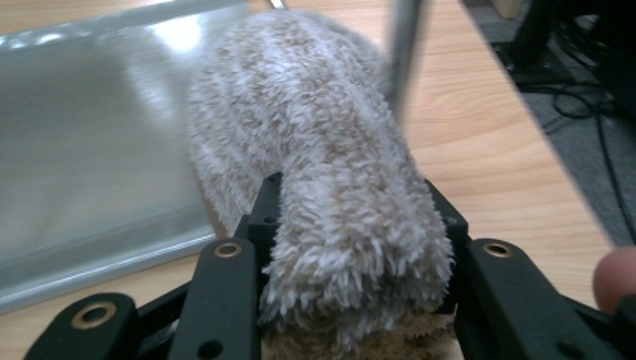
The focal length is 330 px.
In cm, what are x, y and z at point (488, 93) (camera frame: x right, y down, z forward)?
(10.5, -5.3, 19.9)

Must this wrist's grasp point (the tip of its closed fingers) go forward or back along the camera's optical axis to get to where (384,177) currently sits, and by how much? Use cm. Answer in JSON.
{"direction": "back", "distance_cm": 3.7}

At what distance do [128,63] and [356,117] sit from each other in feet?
0.801

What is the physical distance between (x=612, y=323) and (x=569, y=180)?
0.119m

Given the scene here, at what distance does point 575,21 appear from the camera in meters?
1.181

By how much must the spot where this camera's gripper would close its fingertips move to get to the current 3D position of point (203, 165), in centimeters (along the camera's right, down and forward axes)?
(-5.0, -1.2, 0.7)

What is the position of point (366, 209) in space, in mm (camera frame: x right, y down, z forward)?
(10, 6, 69)

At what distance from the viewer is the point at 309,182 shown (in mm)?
76

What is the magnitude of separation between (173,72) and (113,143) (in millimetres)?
75

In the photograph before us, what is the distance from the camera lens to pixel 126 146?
194mm

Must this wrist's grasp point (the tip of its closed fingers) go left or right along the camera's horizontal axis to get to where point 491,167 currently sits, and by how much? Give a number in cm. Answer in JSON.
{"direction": "right", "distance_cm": 7.8}

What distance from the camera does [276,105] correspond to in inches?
3.78

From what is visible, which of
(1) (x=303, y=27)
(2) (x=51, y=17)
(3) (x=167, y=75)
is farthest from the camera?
(2) (x=51, y=17)

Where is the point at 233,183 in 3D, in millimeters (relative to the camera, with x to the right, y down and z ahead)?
(-28, 1, 108)

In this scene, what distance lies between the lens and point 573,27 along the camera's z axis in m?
1.194

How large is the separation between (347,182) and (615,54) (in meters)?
1.462

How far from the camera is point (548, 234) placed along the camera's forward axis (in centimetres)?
13.8

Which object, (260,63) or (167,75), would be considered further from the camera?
(167,75)

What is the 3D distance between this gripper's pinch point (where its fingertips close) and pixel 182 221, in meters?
0.087

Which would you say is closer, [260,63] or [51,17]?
[260,63]

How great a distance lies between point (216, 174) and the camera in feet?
0.374

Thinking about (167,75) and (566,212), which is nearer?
(566,212)

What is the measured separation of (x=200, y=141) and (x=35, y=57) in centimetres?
25.7

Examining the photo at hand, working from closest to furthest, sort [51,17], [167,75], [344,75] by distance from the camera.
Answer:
[344,75]
[167,75]
[51,17]

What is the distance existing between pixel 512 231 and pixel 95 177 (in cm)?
21.2

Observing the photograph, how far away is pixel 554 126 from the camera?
1.124m

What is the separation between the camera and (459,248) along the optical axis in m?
0.076
